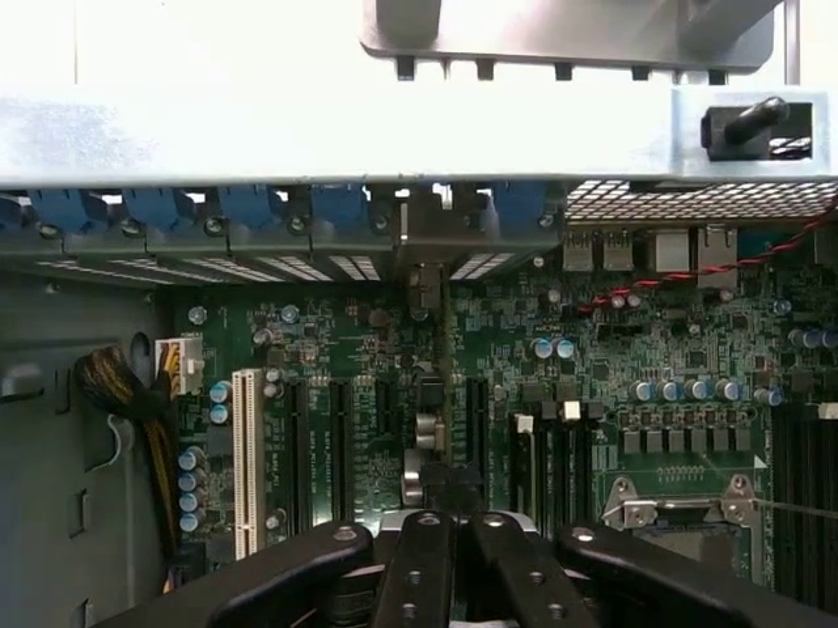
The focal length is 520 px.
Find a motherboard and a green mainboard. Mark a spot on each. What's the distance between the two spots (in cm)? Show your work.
Motherboard: pixel (621, 412), depth ≈ 23.7 cm
Green mainboard: pixel (356, 332), depth ≈ 23.5 cm
Gap in the image plane ≈ 12.7 cm
Depth gap = 23.7 − 23.5 = 0.2 cm
Straight-line distance = √(gap in the image plane² + depth gap²) = √(12.7² + 0.2²) = 12.7 cm
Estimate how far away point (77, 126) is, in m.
0.08
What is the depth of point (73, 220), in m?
0.12
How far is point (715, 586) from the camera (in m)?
0.08
